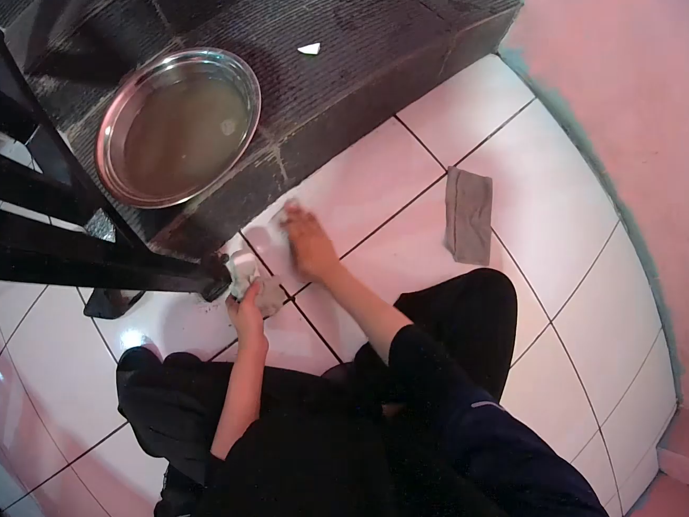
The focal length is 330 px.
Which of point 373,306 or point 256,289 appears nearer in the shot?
point 373,306

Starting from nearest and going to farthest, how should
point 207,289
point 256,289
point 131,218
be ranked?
point 131,218, point 256,289, point 207,289

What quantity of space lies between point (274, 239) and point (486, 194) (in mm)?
438

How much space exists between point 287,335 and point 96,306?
411 mm

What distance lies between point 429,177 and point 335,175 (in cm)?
18.8

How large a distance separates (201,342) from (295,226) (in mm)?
287

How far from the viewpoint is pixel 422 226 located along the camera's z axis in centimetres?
60.7

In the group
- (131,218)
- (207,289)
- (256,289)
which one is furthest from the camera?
(207,289)

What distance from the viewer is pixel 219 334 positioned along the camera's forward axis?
572mm

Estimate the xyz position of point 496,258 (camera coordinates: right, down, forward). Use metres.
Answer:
(0.308, 0.000, 0.606)

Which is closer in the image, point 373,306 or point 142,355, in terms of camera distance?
point 373,306

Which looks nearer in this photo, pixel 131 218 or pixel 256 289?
pixel 131 218

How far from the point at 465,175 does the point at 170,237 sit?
55.7 centimetres

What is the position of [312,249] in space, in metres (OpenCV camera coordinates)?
(-0.053, -0.014, 0.533)

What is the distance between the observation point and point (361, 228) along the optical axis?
1.951 feet

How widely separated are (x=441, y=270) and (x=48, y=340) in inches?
35.18

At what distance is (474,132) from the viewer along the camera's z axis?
0.64 m

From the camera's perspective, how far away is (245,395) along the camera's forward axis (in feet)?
1.35

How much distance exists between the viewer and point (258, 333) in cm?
44.7

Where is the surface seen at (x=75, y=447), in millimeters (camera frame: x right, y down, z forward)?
(-645, 475, 485)

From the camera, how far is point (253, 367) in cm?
42.8

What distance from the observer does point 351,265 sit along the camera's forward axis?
1.916ft

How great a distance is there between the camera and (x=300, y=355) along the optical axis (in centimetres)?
56.8
